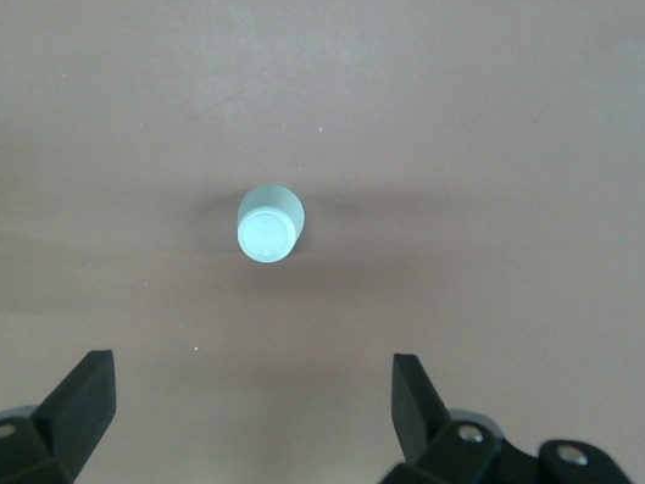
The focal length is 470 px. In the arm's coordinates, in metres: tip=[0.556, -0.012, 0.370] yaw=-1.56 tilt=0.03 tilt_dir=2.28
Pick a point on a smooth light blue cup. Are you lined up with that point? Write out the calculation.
Smooth light blue cup: pixel (271, 215)
Spot straight below the gripper: (283, 215)
Error right in the image ≈ -0.011 m
Error up in the image ≈ 0.000 m
Image right, in the arm's axes = (cos(yaw), sin(yaw)) = (cos(-1.56), sin(-1.56)) = (0.011, -1.000)
Image up, in the arm's axes = (-sin(yaw), cos(yaw)) = (1.000, 0.011)
Move = error right · image right + error up · image up = -0.011 · (0.011, -1.000) + 0.000 · (1.000, 0.011) = (0.000, 0.011) m
Goal = tip + move = (0.556, -0.012) + (0.000, 0.011) = (0.556, -0.001) m
Length of the move = √(0.000² + 0.011²) = 0.011 m
Lined up (within 0.02 m)? 0.011 < 0.02, so yes
